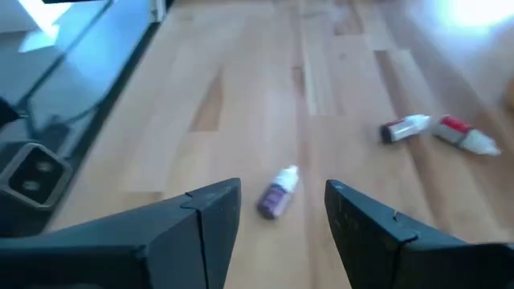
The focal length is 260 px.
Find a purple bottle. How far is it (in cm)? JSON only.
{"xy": [275, 199], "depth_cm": 20.1}
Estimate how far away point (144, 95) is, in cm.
31.7
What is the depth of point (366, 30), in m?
0.359
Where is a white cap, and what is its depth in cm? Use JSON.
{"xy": [286, 180], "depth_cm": 21.3}
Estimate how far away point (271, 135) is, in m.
0.261
